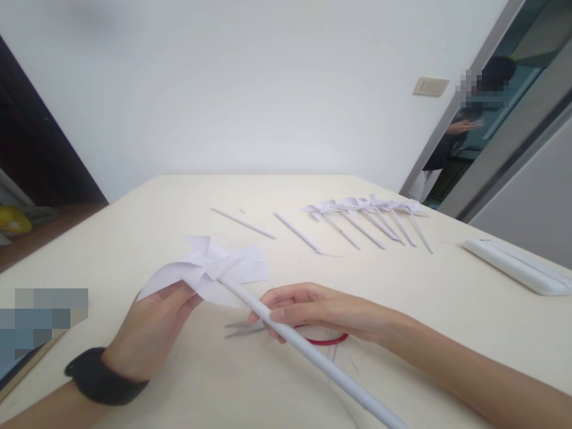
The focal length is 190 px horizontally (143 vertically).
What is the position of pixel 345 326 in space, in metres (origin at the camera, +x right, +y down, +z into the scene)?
(0.053, 0.134, 0.170)

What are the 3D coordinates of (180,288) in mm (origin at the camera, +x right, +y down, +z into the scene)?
(-108, 101, 189)

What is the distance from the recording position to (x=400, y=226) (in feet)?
1.62

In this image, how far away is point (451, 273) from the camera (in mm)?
347

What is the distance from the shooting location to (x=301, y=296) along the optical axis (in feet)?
0.66

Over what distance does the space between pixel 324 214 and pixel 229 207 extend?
10.72 inches

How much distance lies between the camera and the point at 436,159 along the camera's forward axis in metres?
1.52

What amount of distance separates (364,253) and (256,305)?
0.28m

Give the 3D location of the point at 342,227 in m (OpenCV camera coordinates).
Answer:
(0.140, 0.043, 0.473)

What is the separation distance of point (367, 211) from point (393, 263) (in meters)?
0.25

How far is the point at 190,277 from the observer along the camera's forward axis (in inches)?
7.49

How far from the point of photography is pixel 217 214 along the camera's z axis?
19.32 inches

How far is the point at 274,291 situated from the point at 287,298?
1.7cm

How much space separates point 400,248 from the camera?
41.0 cm

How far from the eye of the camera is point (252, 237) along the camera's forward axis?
404 millimetres

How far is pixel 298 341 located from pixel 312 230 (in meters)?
0.31

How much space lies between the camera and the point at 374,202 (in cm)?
60.2
